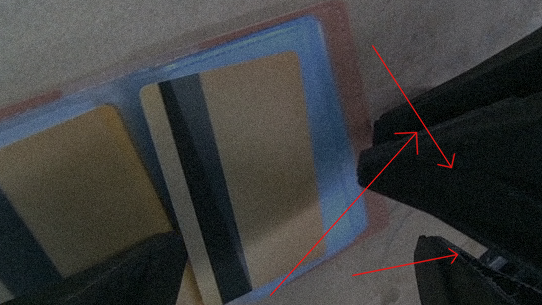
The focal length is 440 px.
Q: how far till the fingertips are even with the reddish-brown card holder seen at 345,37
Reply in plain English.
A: About 0.078 m along the axis.
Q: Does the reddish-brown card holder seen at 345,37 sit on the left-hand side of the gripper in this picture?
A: No
